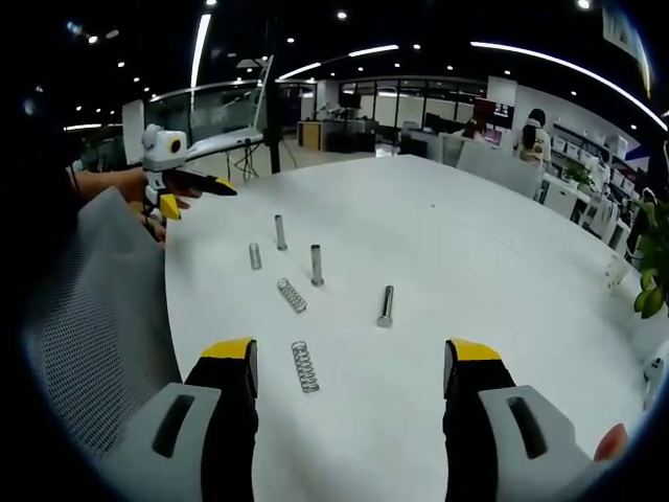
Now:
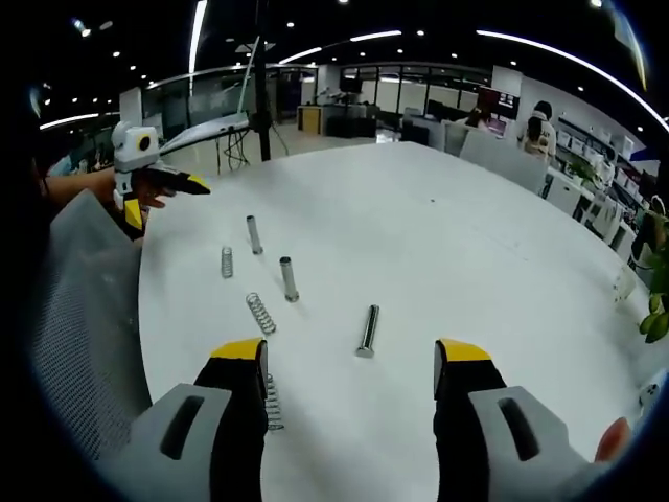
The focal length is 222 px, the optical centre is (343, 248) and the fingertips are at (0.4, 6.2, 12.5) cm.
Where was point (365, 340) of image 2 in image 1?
[384, 311]
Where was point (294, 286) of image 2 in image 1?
[320, 271]
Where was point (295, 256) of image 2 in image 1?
[322, 245]
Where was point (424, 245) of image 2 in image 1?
[428, 242]
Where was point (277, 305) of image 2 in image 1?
[305, 289]
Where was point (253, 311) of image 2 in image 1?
[284, 294]
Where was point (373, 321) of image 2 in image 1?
[389, 298]
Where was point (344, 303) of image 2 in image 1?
[363, 286]
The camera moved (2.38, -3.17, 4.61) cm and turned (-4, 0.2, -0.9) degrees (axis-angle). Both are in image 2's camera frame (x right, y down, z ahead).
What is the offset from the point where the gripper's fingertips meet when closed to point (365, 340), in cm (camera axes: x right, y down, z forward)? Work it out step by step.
Same point in image 1: (384, 311)
Lens distortion: small
Corrected for the turn = (384, 311) rotated by (4, -0.2, 0.9) degrees = (382, 295)
Disparity in y = 295 - 340 = -45 px
Pixels from centre = 295 - 248 = 47 px
Depth = (focal length × move down - pixels from centre × move ahead) / disparity = (222 × (-3.17) - 47 × 4.61) / (-45) = (-703.74 - 216.67) / (-45) = -920.41 / (-45) = 20.5 cm
Right of the camera ≈ 2.2 cm
Down from the camera ≈ 9.0 cm
Offset = (right, down, depth) - fingertips = (2.2, 9.0, 20.5) - (0.4, 6.2, 12.5) = (1.8, 2.8, 8.0) cm
Between the fingers? no
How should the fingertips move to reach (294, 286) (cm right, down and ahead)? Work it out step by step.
Same point in image 1: (320, 271)
Lens distortion: small
Corrected for the turn = (320, 271) rotated by (4, -0.2, 0.9) degrees = (319, 255)
Disparity in y = 255 - 286 = -31 px
Pixels from centre = 255 - 248 = 7 px
Depth = (focal length × move down - pixels from centre × move ahead) / disparity = (222 × (-3.17) - 7 × 4.61) / (-31) = (-703.74 - 32.27) / (-31) = -736.01 / (-31) = 23.7 cm
Right of the camera ≈ -5.4 cm
Down from the camera ≈ 4.1 cm
Offset = (right, down, depth) - fingertips = (-5.4, 4.1, 23.7) - (0.4, 6.2, 12.5) = (-5.8, -2.1, 11.2) cm
Between the fingers? no
